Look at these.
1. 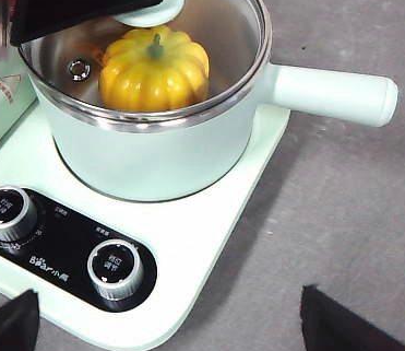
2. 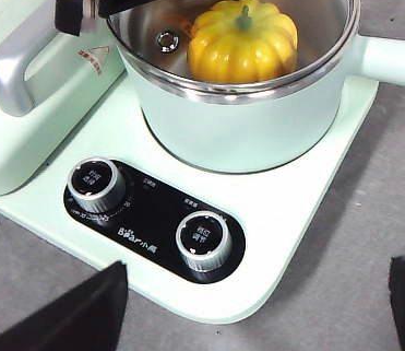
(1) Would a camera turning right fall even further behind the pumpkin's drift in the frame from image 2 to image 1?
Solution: yes
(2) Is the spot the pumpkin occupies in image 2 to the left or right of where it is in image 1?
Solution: right
